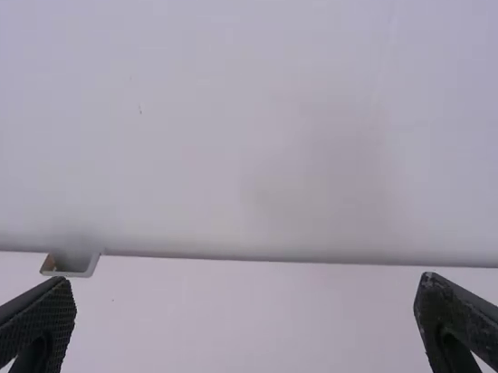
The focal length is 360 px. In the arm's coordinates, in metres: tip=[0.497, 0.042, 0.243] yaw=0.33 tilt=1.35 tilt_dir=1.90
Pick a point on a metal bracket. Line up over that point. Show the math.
Metal bracket: pixel (70, 266)
Where the gripper would land: below the image
Gap right in the image ≈ -0.231 m
Gap up in the image ≈ 0.228 m
Image right, in the arm's axes = (cos(yaw), sin(yaw)) = (cos(0.33), sin(0.33)) = (0.946, 0.324)
Image up, in the arm's axes = (-sin(yaw), cos(yaw)) = (-0.324, 0.946)
Move = gap right × image right + gap up × image up = -0.231 × (0.946, 0.324) + 0.228 × (-0.324, 0.946) = (-0.292, 0.141) m
Target = tip + move = (0.497, 0.042) + (-0.292, 0.141) = (0.205, 0.183) m
Length of the move = √((-0.292)² + 0.141²) = 0.324 m
Lined up before moving (within 0.02 m)? 0.324 ≥ 0.02, so no
